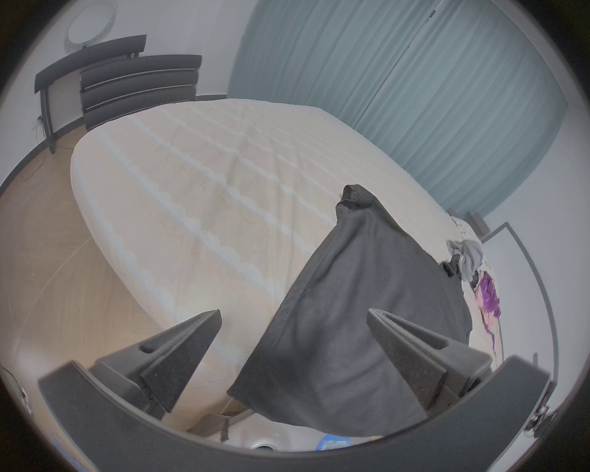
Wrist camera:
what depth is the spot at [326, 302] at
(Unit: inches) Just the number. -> 6.7
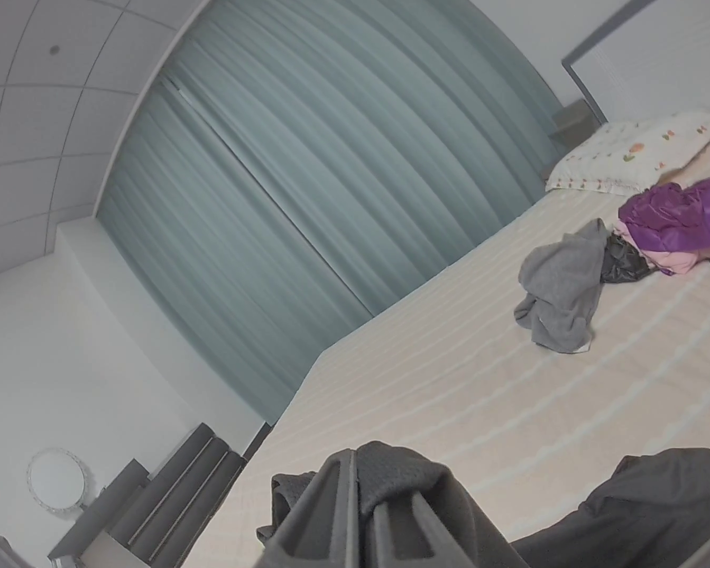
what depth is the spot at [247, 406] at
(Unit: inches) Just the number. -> 95.7
